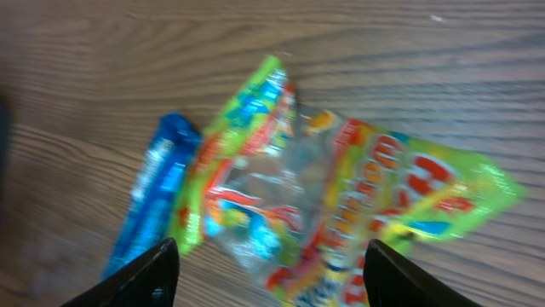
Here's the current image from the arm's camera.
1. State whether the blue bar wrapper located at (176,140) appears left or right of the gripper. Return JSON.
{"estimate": "left"}
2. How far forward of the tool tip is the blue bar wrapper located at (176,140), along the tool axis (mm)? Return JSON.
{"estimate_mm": 111}
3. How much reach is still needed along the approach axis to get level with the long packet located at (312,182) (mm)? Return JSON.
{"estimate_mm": 89}
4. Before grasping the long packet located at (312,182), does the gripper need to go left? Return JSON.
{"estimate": false}
